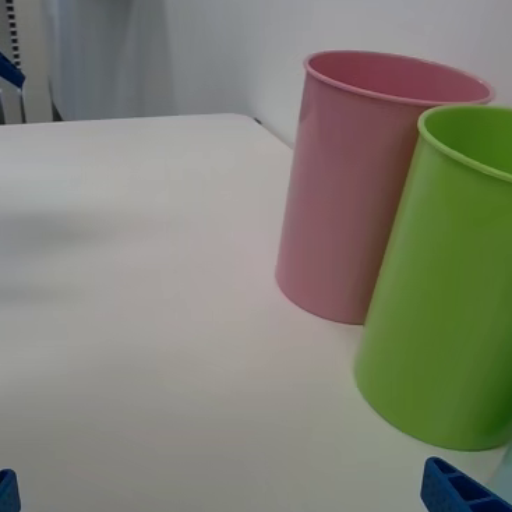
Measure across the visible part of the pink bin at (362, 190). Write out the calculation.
Actual span ~ 25.8 cm
Edge pixels: (279, 288), (410, 58)
Span in pixels = sqrt((410 - 279)**2 + (288 - 58)**2) = 265 px
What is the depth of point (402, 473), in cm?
41.0
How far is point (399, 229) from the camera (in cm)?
40.0
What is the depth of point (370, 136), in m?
0.437
